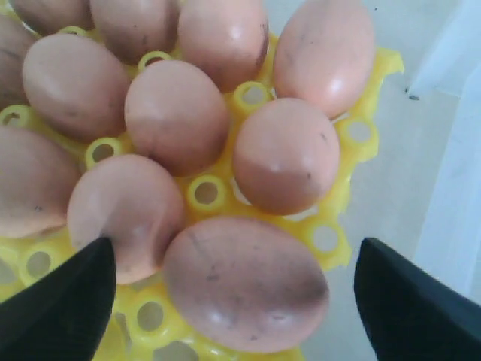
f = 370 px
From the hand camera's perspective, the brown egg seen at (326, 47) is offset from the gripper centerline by 64 mm up.
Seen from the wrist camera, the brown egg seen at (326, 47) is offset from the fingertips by 36 mm right.
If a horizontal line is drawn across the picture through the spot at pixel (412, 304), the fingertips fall above it.
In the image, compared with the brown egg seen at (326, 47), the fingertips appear lower.
